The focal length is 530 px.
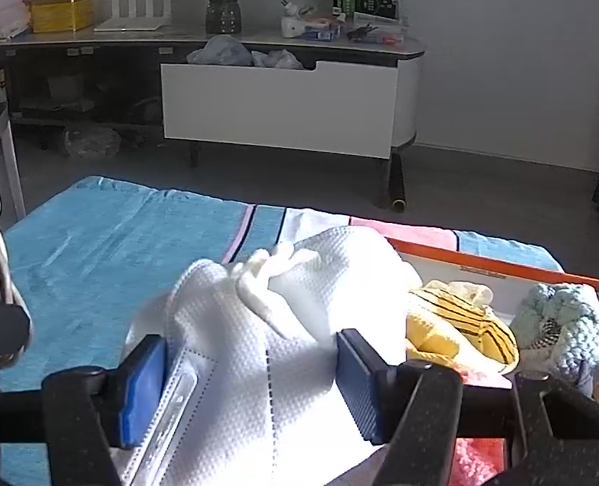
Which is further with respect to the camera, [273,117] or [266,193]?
[266,193]

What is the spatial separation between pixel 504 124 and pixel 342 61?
67.8 centimetres

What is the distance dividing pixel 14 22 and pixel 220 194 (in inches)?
34.75

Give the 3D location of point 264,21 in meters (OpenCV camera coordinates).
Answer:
(-0.101, -0.690, 1.574)

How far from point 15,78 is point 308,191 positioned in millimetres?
997

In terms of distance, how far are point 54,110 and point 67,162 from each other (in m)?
0.18

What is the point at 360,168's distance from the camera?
5.497ft

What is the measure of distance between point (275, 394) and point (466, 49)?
1627mm

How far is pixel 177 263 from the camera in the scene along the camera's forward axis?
484mm

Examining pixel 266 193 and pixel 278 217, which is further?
pixel 266 193

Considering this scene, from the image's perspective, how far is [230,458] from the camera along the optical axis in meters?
0.12

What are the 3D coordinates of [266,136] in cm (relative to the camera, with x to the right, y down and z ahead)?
(-8.1, -26.6, 132.4)

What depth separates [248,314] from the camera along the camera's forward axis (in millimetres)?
142

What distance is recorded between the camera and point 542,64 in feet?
4.93

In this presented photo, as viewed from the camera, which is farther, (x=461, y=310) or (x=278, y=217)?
(x=278, y=217)

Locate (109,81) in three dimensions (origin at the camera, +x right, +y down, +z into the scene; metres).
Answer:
(-0.554, -0.474, 1.453)

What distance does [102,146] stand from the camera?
165.0 cm

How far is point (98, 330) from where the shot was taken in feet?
1.27

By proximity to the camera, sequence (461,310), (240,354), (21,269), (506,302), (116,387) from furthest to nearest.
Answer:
1. (21,269)
2. (506,302)
3. (461,310)
4. (240,354)
5. (116,387)

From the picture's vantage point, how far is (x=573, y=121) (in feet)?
5.14

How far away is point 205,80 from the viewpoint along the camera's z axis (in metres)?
1.26

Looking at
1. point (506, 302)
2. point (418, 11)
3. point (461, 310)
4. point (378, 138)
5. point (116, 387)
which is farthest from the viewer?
point (418, 11)

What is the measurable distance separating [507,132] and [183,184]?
105.0 centimetres
